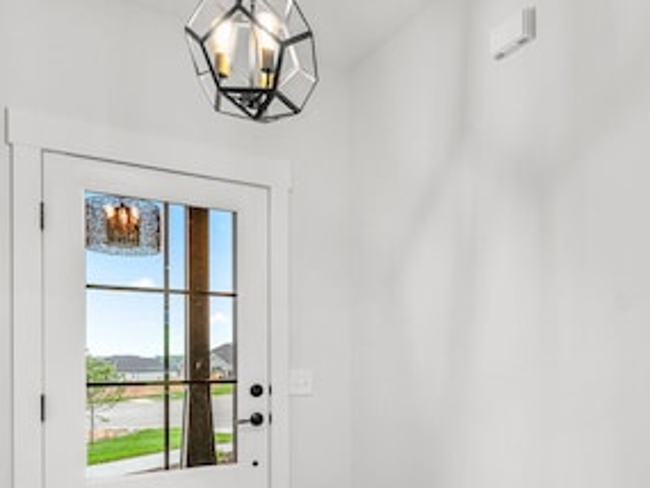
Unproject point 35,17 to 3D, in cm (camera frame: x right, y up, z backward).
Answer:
(-111, 87, -307)

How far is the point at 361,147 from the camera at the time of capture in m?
3.48

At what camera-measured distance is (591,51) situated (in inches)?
80.5

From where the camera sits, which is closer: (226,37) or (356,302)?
(226,37)

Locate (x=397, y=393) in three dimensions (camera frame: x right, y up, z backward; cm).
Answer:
(34, -69, -299)

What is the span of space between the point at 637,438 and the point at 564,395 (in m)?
0.32

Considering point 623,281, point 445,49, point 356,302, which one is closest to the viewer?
point 623,281

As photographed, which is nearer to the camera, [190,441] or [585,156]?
[585,156]

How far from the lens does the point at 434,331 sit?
9.05 ft

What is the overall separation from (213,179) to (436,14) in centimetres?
123

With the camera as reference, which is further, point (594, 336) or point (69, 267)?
point (69, 267)

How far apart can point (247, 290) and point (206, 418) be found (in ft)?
2.02

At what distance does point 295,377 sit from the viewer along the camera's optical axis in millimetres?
3297

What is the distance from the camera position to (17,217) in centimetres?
290

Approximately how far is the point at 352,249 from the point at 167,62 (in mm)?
1178

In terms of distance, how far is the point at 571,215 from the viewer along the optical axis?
206 centimetres

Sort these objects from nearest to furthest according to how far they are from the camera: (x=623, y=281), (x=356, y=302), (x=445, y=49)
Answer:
1. (x=623, y=281)
2. (x=445, y=49)
3. (x=356, y=302)

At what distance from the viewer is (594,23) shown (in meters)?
2.05

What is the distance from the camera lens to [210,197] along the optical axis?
3.24 meters

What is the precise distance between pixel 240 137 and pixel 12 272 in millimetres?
1124

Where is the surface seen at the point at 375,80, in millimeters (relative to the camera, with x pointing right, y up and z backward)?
(271, 784, -3410)

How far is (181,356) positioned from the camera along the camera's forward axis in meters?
3.09

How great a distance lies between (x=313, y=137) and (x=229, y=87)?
64.3 inches
